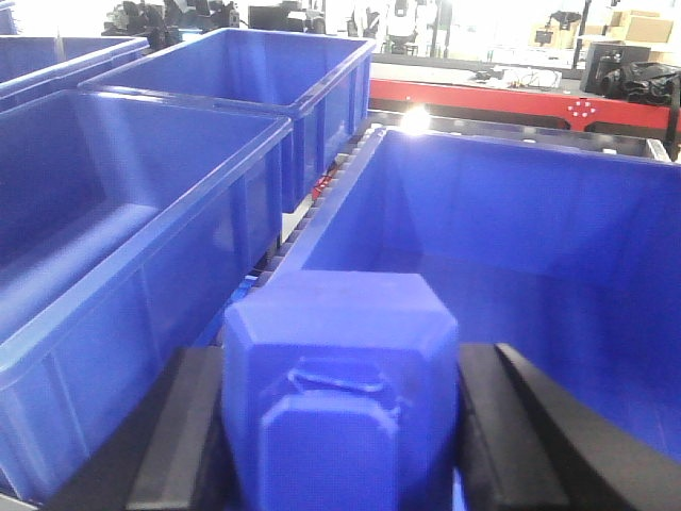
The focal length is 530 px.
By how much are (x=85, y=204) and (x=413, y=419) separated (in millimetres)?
812

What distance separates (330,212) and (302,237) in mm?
51

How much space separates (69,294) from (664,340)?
53.0 cm

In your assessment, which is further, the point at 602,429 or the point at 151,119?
the point at 151,119

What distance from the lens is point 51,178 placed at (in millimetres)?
732

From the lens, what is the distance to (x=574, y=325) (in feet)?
1.96

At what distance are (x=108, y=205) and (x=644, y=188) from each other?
28.39 inches

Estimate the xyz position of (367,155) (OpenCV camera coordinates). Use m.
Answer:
(0.030, -0.090, 0.580)

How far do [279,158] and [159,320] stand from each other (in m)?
0.28

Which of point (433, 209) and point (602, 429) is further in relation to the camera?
point (433, 209)

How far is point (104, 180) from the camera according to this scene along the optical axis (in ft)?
2.62

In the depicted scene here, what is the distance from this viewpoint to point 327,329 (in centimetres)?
8.1

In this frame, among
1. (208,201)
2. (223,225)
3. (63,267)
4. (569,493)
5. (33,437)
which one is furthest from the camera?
(63,267)

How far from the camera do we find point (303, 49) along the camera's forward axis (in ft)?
3.39

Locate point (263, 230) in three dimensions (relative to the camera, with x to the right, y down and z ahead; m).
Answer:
(-0.096, -0.009, 0.656)

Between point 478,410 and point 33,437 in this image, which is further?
point 33,437

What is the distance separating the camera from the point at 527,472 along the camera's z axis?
71 millimetres

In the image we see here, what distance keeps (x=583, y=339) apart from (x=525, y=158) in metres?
0.21

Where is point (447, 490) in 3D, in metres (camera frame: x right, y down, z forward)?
(0.018, 0.043, 0.090)

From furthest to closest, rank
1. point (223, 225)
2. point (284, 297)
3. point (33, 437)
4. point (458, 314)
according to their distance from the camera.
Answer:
point (458, 314) → point (223, 225) → point (33, 437) → point (284, 297)

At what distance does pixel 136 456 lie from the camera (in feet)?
0.25

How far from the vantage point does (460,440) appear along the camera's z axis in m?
0.09

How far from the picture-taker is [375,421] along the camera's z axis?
74 millimetres
